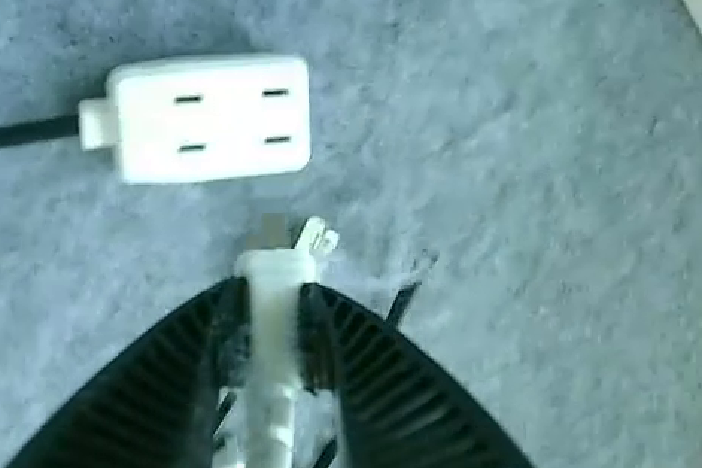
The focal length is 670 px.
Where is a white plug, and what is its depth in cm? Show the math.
Position in the image: (194, 119)
Endpoints: (79, 124), (308, 114)
Size in the image = sqrt((308 - 79)^2 + (124 - 114)^2) = 229 px
Actual size: about 5.7 cm
Distance from the camera = focal length * actual size / size in the image = 670 * 5.7 / 229 = 16.7 cm
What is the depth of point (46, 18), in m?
0.17
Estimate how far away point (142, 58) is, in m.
0.18
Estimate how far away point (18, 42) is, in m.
0.17
